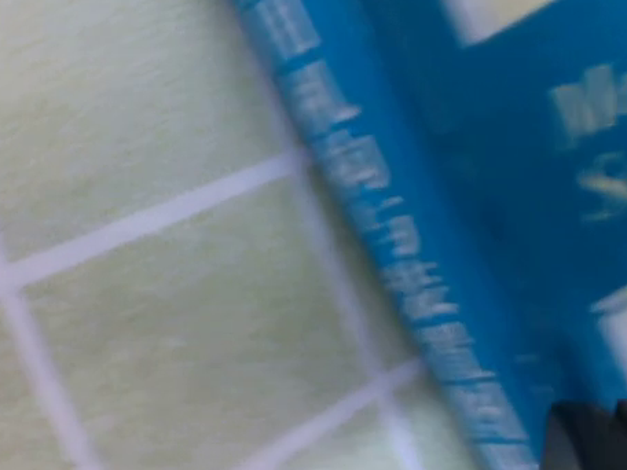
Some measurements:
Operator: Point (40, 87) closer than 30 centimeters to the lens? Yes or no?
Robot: Yes.
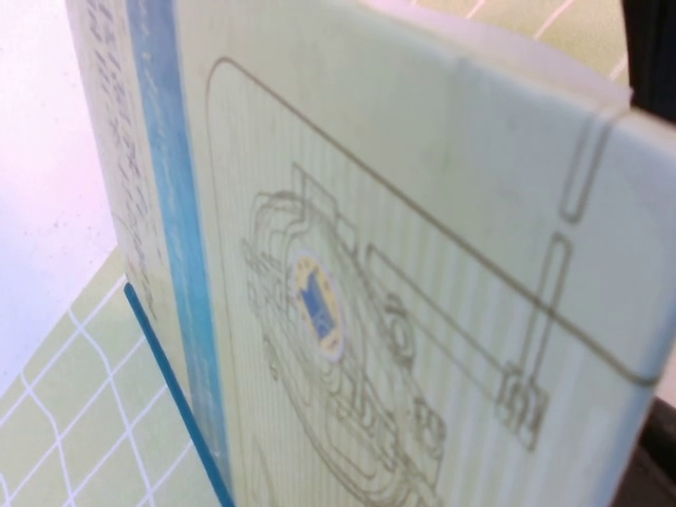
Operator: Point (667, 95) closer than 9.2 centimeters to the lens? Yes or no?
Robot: No.
